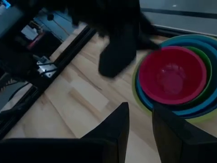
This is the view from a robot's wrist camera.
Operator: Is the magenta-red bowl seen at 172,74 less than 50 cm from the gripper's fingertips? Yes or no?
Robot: yes
